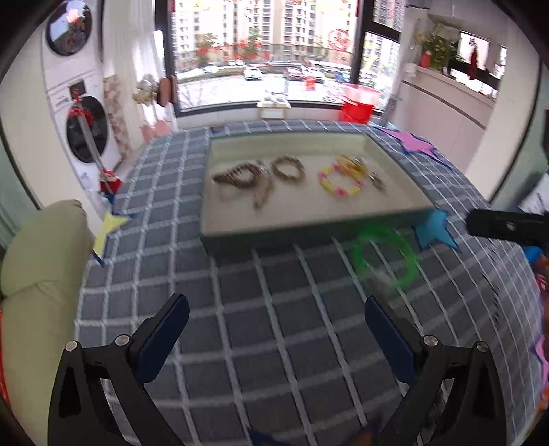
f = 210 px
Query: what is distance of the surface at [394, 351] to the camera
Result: It's roughly 69 mm from the lens.
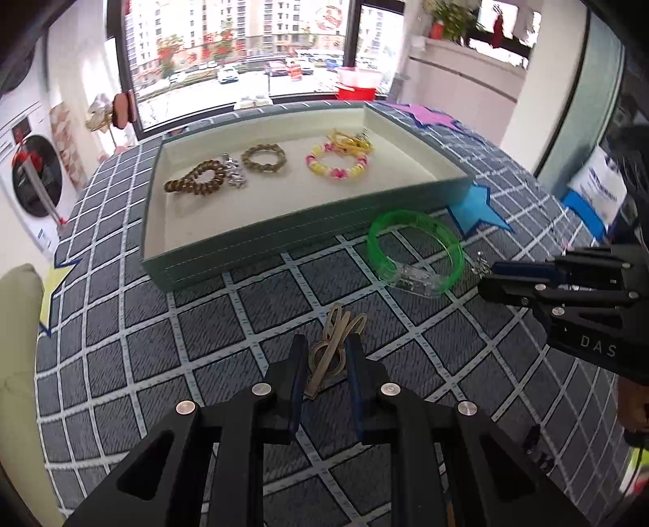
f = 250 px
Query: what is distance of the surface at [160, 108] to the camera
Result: It's roughly 1244 mm from the lens.
